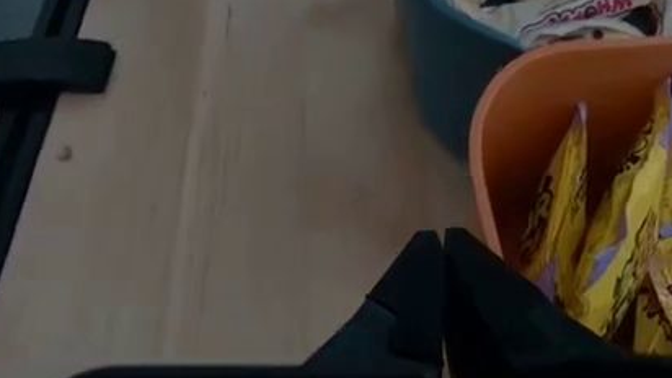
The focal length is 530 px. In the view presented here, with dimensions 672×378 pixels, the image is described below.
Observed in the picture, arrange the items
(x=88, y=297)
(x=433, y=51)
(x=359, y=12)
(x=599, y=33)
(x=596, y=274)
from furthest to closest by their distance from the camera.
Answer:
(x=359, y=12) > (x=599, y=33) > (x=88, y=297) > (x=433, y=51) > (x=596, y=274)

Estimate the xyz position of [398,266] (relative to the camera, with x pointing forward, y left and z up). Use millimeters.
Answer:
(86, -10, -12)

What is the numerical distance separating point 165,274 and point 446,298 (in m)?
0.129

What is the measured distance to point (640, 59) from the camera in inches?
5.07

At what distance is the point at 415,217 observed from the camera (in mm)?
194

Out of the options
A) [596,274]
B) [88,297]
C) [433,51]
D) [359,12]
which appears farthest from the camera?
[359,12]

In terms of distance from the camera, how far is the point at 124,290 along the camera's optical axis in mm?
185

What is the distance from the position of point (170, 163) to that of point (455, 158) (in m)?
0.111

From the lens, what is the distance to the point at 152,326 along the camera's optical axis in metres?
0.178

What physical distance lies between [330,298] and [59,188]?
0.364 feet

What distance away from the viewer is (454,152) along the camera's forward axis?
0.205 metres

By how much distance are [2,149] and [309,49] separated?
0.129 meters

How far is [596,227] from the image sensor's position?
12.5cm

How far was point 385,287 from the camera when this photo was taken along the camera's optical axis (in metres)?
0.079

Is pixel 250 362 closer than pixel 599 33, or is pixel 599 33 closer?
pixel 250 362

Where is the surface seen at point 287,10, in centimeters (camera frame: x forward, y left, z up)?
(25.2, 2.3, 8.6)

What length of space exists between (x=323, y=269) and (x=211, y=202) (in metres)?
0.050

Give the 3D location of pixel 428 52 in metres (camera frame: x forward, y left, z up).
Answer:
(0.161, -0.029, 0.042)

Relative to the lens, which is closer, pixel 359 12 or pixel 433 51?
pixel 433 51

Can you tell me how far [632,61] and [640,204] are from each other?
0.038m

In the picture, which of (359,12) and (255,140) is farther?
(359,12)

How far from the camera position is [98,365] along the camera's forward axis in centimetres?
17.8

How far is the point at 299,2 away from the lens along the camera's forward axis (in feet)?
0.834
